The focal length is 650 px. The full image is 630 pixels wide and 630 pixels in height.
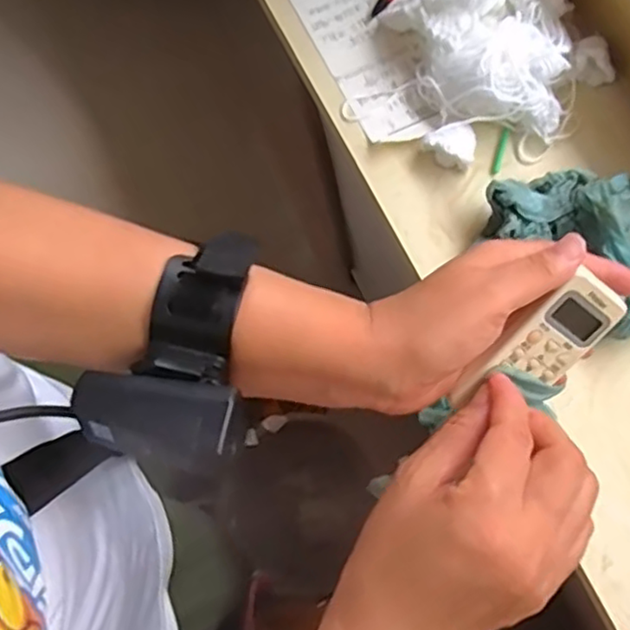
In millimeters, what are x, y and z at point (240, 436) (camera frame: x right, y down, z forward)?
(-120, 199, 1135)

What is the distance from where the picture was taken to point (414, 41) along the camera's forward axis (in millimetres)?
512

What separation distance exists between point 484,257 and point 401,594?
0.149 metres

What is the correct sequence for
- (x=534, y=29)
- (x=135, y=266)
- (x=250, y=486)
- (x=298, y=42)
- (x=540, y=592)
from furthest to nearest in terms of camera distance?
(x=250, y=486) → (x=298, y=42) → (x=534, y=29) → (x=135, y=266) → (x=540, y=592)

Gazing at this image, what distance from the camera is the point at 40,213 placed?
0.297 meters

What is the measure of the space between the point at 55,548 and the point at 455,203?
32.7cm

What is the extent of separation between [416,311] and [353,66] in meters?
0.302

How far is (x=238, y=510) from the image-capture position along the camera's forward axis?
112.5 cm

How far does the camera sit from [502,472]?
264 millimetres

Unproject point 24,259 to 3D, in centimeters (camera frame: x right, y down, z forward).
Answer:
(-11.8, -2.4, 28.6)

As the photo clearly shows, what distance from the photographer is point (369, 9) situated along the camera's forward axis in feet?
1.722

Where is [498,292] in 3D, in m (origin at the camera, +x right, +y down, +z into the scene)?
(0.082, -0.010, 0.285)

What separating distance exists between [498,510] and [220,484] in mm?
918

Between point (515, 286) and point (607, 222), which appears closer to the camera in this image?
point (515, 286)

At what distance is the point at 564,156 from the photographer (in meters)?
0.479

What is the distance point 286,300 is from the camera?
29.7 centimetres

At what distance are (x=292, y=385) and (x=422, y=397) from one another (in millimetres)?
61

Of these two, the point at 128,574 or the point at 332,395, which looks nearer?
the point at 332,395

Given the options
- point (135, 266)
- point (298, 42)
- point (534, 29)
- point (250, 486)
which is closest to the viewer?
point (135, 266)

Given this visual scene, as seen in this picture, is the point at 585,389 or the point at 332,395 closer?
the point at 332,395

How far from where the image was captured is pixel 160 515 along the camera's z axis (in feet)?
1.708

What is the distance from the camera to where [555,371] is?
32.4 cm

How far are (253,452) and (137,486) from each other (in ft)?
2.083
